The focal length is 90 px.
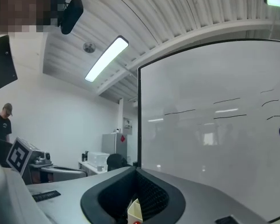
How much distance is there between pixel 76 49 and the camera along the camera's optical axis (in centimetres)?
140.9

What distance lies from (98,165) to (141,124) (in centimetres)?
160.9

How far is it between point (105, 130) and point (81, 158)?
1.133m

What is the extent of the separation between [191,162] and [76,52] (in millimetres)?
2491

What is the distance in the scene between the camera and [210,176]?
209 millimetres

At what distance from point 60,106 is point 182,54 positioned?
2752mm

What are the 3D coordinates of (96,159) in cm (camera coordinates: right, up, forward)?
(-86.0, -91.2, 143.6)

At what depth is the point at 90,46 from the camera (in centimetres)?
111.7

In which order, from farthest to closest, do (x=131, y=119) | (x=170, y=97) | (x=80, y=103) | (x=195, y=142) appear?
(x=131, y=119), (x=80, y=103), (x=170, y=97), (x=195, y=142)

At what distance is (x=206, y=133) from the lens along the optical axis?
0.888ft

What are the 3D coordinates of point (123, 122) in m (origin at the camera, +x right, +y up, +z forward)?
(-0.610, -0.395, 3.114)

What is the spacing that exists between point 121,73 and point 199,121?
2.132 meters

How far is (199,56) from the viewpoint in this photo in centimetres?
37.2

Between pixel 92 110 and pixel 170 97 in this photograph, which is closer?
pixel 170 97

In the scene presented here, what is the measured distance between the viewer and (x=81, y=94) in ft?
7.854

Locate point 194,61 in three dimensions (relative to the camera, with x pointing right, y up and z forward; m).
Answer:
(0.277, 0.260, 0.380)

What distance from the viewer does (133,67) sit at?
186.5 cm

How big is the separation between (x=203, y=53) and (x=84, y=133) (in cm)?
279.8

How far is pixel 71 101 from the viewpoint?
2107 mm

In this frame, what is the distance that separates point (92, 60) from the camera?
1.775 meters

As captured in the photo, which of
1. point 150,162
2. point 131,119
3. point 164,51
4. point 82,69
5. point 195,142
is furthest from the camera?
point 131,119

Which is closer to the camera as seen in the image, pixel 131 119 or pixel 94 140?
pixel 94 140

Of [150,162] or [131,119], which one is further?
[131,119]
